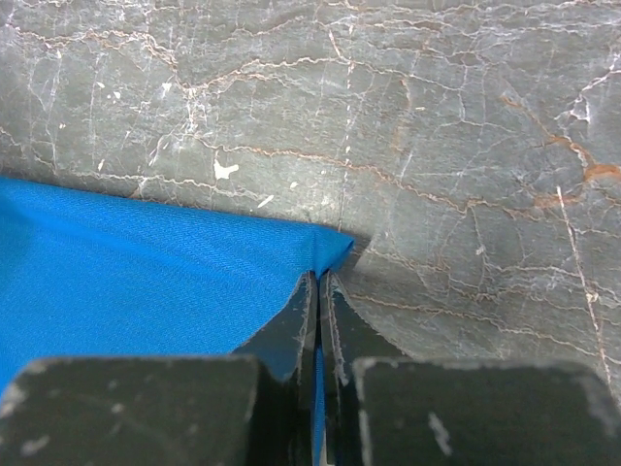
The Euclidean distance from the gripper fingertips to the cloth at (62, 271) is 5.0 inches.
